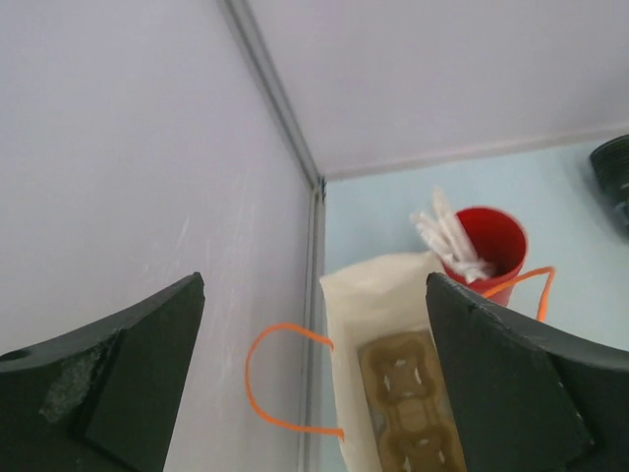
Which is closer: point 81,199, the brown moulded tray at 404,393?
Point 81,199
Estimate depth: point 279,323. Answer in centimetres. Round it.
57 cm
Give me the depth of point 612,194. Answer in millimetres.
555 mm
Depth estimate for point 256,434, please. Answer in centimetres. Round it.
47 cm
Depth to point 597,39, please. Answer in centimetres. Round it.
54 cm
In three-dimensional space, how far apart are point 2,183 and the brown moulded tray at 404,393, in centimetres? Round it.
51 cm
